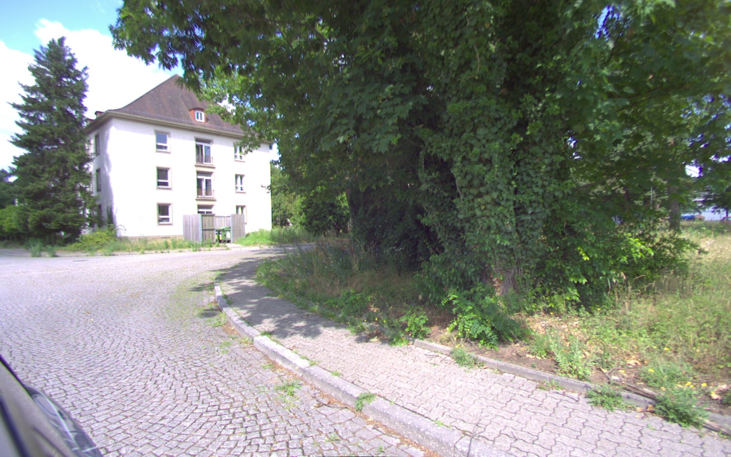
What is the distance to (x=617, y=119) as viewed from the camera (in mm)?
4359

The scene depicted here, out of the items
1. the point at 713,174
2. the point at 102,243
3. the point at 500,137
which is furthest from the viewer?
the point at 102,243

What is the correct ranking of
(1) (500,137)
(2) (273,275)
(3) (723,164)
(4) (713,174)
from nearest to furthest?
(1) (500,137)
(4) (713,174)
(3) (723,164)
(2) (273,275)

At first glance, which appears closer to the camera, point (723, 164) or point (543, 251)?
point (543, 251)

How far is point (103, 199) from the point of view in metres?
37.3

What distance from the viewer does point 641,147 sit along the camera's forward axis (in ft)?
19.6

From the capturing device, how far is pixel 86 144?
33.2 meters

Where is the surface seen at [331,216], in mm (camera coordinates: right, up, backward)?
(-2751, 961, -36552)

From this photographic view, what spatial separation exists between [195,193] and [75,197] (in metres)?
10.8

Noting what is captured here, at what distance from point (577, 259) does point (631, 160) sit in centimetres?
199

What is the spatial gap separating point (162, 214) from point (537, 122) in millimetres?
42850

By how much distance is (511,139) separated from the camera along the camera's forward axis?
4.53 meters

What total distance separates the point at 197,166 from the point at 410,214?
121 ft

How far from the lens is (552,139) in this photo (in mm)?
4758

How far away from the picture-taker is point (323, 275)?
9.19 meters

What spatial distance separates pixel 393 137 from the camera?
14.0 ft

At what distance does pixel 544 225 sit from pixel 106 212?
1639 inches

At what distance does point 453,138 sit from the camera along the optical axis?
461cm

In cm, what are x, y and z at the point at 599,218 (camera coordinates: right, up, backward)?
(377, 14, -598)

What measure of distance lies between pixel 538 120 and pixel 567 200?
5.03 ft

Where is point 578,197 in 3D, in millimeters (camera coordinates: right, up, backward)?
(2915, 386, -5065)

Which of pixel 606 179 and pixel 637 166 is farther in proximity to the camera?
pixel 606 179

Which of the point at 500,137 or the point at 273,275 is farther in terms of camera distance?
the point at 273,275
